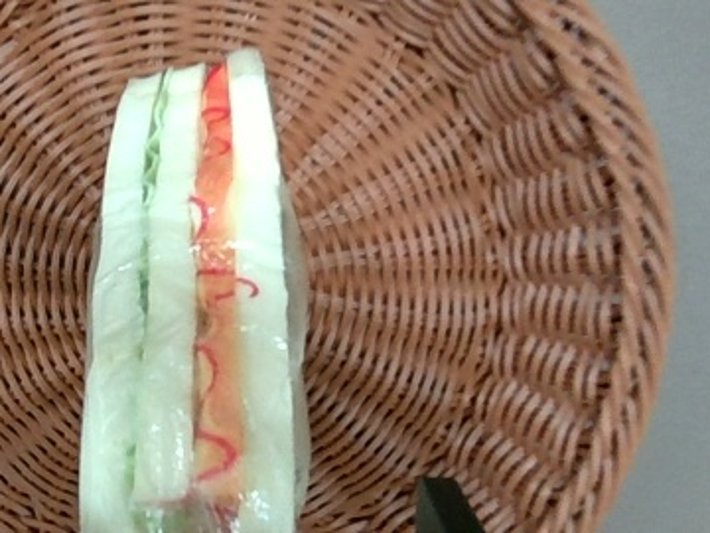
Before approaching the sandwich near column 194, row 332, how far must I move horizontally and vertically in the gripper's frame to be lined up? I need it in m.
0.002 m to the left, 0.028 m up.
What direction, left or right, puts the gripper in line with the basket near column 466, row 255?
Right.
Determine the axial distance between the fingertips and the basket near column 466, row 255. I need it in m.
0.110 m.
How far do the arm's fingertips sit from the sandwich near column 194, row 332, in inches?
1.4 in.
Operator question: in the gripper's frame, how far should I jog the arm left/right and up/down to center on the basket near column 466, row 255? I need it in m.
0.087 m to the right, 0.030 m up.
